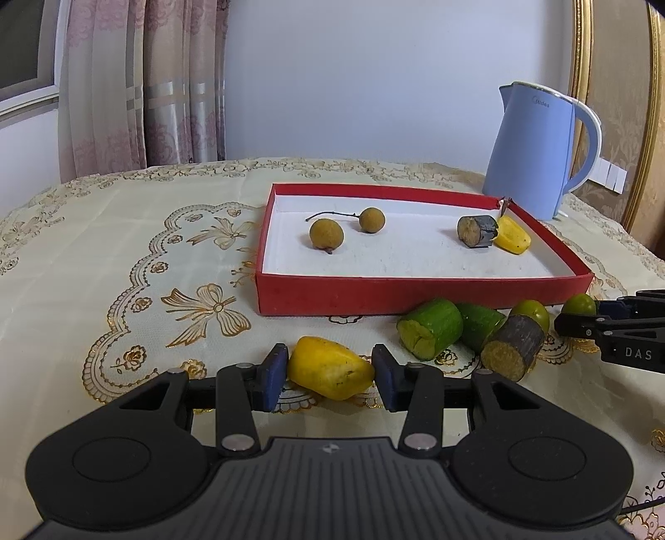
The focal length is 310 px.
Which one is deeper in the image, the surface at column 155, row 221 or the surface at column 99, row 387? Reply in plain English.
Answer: It would be the surface at column 155, row 221.
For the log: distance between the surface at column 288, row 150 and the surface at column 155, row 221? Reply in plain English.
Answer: I get 0.956 m.
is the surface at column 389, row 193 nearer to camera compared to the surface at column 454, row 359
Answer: No.
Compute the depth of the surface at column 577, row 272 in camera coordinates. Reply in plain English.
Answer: Maybe 0.255 m.
